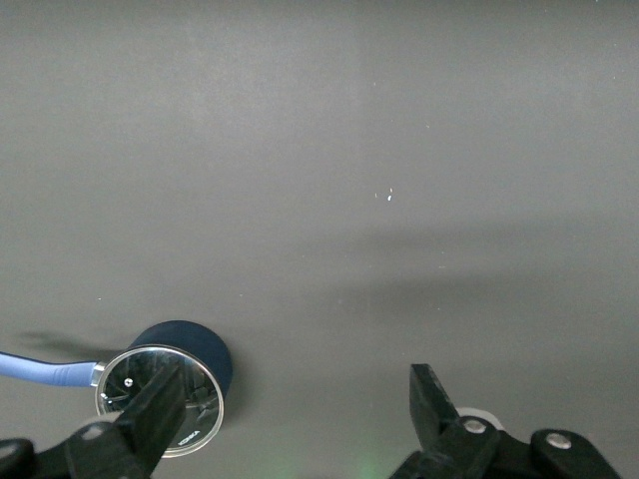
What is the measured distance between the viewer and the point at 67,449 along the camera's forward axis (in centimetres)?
9.9

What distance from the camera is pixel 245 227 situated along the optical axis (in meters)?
0.539

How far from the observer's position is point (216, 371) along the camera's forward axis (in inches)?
20.96

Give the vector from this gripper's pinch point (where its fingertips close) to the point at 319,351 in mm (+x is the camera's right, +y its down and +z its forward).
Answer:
(5, 102, 424)

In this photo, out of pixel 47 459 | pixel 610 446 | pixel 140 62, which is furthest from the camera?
pixel 610 446

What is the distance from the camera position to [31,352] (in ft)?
1.923

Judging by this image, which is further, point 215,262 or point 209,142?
point 215,262

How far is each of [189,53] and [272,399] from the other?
0.510 metres

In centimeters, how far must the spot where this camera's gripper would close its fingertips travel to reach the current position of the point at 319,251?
38.8

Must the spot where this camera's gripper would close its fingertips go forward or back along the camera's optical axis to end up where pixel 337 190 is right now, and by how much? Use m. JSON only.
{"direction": "forward", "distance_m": 0.363}

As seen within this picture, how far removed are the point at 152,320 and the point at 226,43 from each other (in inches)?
15.75

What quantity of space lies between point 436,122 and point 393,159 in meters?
0.072

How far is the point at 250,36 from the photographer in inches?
18.85

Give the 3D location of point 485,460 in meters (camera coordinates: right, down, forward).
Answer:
(0.039, 0.052, 0.093)

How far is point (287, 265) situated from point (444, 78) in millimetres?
325

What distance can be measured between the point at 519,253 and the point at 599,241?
4.50 inches

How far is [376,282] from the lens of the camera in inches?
22.08

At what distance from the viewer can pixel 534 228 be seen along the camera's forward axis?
54.1 cm

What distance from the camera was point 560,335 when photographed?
1.914 ft

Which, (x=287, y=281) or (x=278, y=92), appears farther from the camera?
(x=287, y=281)

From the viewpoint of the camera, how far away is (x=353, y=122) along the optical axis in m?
0.505

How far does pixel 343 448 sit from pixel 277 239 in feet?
1.205

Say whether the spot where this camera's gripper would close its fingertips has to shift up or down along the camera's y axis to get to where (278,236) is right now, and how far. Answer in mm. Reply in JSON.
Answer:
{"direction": "up", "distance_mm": 73}

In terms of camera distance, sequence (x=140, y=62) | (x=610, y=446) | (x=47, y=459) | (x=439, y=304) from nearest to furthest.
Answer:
1. (x=47, y=459)
2. (x=140, y=62)
3. (x=439, y=304)
4. (x=610, y=446)

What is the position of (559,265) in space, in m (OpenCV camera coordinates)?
(0.343, 0.032, 0.556)

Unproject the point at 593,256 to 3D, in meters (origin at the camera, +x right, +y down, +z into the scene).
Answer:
(0.390, 0.019, 0.552)

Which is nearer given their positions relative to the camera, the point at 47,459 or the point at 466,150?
the point at 47,459
